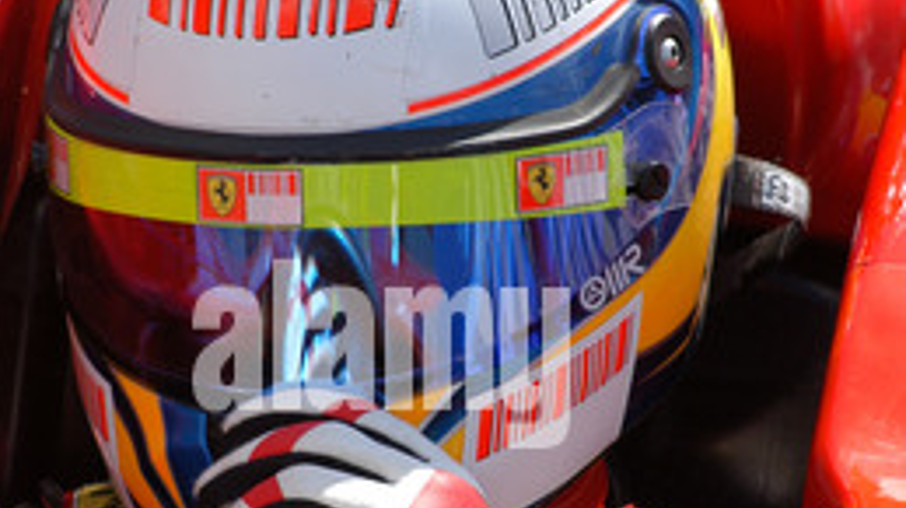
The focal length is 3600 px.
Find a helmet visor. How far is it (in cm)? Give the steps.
Location: (337, 271)
Edge pixels: (64, 271), (603, 271)
Size in pixels = 603 - 64 = 539 px
True size: about 20.1 cm
Depth = focal length * true size / size in pixels = 3600 * 20.1 / 539 = 134.2 cm
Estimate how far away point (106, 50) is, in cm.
138.4
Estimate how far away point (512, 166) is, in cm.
134.3
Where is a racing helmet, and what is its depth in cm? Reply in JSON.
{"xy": [390, 117], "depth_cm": 133.6}
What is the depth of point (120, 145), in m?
1.364
